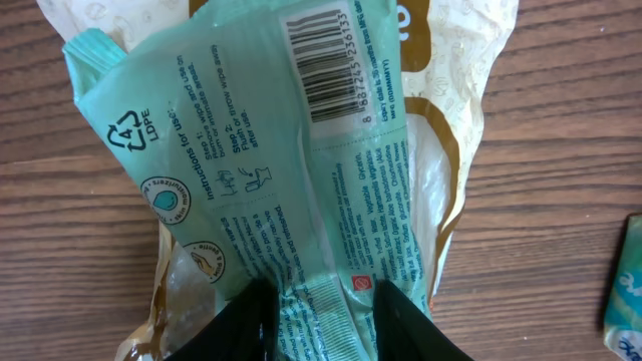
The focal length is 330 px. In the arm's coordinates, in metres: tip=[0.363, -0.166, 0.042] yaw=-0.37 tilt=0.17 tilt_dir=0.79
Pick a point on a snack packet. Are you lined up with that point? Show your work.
Snack packet: pixel (623, 317)
Going straight down, the gripper lands at: (318, 296)
Gap right in the image ≈ 0.151 m
Gap up in the image ≈ -0.049 m
Image right, in the arm's axes = (cos(yaw), sin(yaw)) = (cos(-0.37), sin(-0.37)) = (0.932, -0.362)
Image up, in the arm's axes = (-sin(yaw), cos(yaw)) = (0.362, 0.932)
Move = gap right × image right + gap up × image up = 0.151 × (0.932, -0.362) + (-0.049) × (0.362, 0.932) = (0.123, -0.100) m
Target = tip + move = (0.363, -0.166) + (0.123, -0.100) = (0.486, -0.266) m
Distance to move = √(0.123² + (-0.100)²) = 0.159 m
Lined up (within 0.02 m)? 0.159 ≥ 0.02, so no
